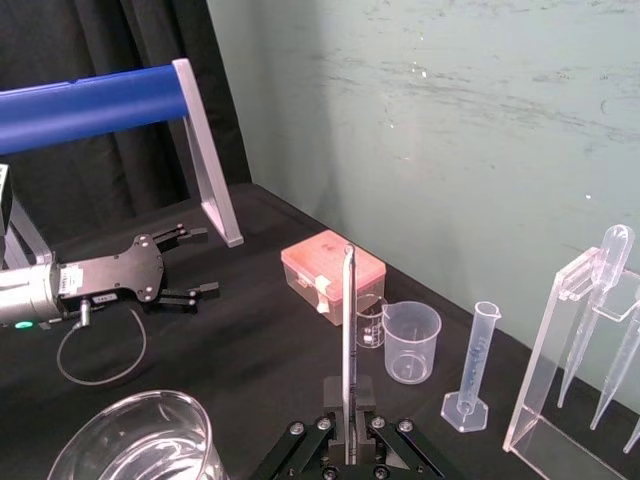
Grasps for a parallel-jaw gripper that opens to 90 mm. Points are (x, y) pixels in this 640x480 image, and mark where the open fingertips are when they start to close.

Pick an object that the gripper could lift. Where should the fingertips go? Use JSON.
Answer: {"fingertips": [[371, 337], [449, 341]]}

